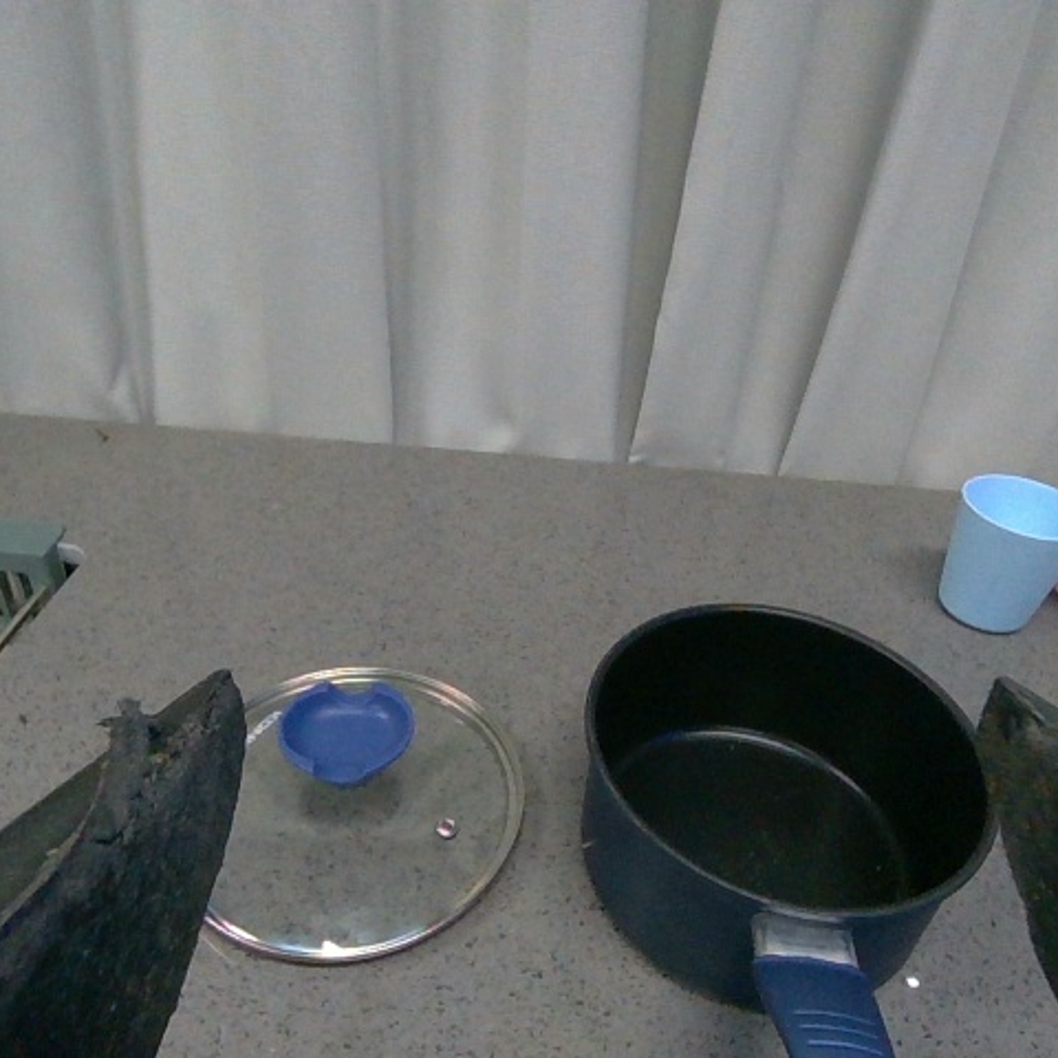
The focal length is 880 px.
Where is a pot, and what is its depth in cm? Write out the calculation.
Position in the image: (785, 803)
Edges: (685, 984), (853, 634)
Apparent size = √((853 - 685)² + (984 - 634)²) = 388 px
Real size ≈ 17.5 cm
Depth = focal length × real size / apparent size = 880 × 17.5 / 388 = 39.7 cm
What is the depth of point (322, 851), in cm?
40.1
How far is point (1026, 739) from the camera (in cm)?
9.0
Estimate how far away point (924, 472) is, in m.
0.733
